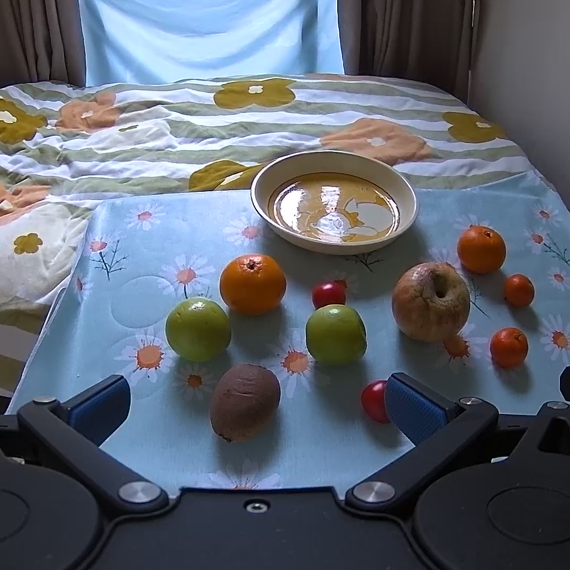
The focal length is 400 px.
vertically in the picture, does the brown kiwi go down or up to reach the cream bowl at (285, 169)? Up.
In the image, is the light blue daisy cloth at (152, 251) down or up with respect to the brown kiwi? Up.
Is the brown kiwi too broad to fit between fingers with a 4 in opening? No.
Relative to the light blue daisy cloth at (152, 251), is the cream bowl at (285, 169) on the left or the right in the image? Right.
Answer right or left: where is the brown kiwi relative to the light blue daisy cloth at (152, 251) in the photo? Right.
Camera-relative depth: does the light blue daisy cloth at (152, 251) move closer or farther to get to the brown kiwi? Closer.
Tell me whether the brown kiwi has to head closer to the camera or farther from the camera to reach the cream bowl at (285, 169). Farther.
